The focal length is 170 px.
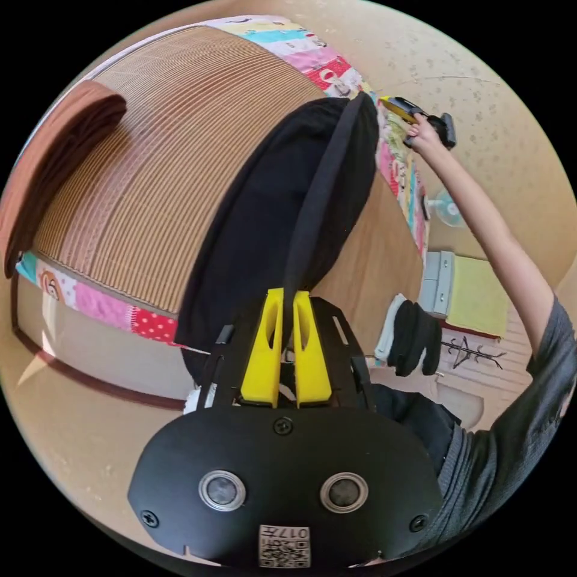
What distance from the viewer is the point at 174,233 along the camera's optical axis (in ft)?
0.842

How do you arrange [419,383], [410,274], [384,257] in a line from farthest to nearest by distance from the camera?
[419,383] → [410,274] → [384,257]

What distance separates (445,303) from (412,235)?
1538 millimetres

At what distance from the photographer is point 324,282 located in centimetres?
46.4

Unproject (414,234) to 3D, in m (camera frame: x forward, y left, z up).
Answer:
(0.941, -0.836, 0.411)

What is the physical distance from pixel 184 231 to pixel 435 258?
278.1 cm

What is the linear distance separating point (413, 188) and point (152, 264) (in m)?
1.507

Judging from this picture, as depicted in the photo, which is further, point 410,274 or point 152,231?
point 410,274

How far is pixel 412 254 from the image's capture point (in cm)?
94.2

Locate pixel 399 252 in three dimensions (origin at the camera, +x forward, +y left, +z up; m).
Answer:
(0.781, -0.568, 0.219)

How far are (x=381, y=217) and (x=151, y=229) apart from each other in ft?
2.525

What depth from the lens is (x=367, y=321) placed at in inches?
27.02

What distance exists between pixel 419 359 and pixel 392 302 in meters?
0.363

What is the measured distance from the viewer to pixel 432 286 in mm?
1861

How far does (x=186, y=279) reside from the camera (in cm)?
28.4

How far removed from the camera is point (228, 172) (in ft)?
0.947

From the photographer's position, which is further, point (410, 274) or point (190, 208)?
point (410, 274)

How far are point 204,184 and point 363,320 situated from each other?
2.255 ft

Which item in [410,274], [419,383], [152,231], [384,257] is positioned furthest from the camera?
[419,383]

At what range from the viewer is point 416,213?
0.961 m

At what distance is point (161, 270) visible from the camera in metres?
0.256

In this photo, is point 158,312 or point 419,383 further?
point 419,383

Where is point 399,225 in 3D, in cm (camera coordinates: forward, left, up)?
(75.2, -57.2, 36.3)
